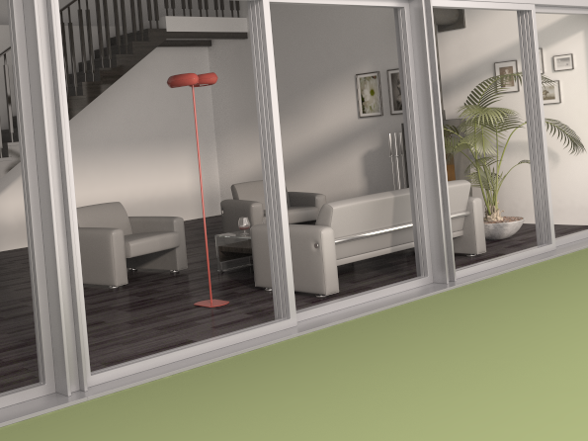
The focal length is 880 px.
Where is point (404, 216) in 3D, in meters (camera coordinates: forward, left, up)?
(7.42, -0.92, 0.04)

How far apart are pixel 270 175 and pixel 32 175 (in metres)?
1.71

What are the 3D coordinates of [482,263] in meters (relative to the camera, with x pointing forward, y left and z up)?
(7.29, -1.53, -0.34)

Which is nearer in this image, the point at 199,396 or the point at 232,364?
the point at 199,396

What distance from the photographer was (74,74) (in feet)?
36.1

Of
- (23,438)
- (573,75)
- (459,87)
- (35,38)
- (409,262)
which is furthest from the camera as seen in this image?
(459,87)

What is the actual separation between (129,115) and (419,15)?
697 cm

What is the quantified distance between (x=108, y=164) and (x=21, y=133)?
8.06 meters

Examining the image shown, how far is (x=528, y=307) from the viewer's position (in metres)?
5.98

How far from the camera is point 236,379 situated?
189 inches

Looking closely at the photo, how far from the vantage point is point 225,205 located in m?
9.95

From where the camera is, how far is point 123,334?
6.07 meters

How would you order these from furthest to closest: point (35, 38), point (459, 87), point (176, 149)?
point (176, 149), point (459, 87), point (35, 38)

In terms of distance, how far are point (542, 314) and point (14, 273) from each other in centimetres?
584

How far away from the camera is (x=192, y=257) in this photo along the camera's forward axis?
9490 mm

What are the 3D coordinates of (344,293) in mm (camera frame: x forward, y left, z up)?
(6916, -386, -555)

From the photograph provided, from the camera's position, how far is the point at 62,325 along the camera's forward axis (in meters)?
4.60

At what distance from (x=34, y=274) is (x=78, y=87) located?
22.8 ft

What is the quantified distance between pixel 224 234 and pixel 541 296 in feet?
10.3

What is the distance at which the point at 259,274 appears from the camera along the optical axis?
7231 mm

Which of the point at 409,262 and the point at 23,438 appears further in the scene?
the point at 409,262

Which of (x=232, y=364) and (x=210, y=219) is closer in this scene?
(x=232, y=364)

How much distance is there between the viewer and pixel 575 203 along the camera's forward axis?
959cm
